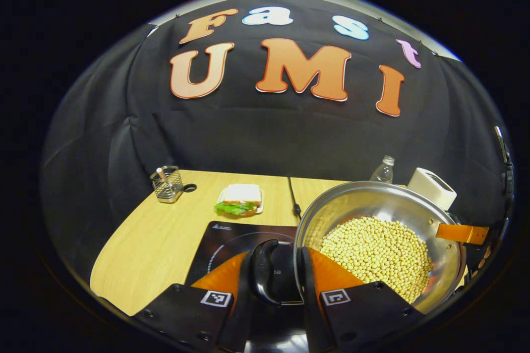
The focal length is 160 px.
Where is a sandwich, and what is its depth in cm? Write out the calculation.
Position in the image: (242, 202)
Opposite edges: (223, 200), (261, 200)
Size in pixels = 261 - 223 = 38 px
Physical size ≈ 10.9 cm
Distance = focal length * physical size / size in pixels = 160 * 10.9 / 38 = 45.9 cm
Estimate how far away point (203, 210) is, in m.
0.431
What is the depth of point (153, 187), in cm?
40.9
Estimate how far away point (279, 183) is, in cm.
61.5
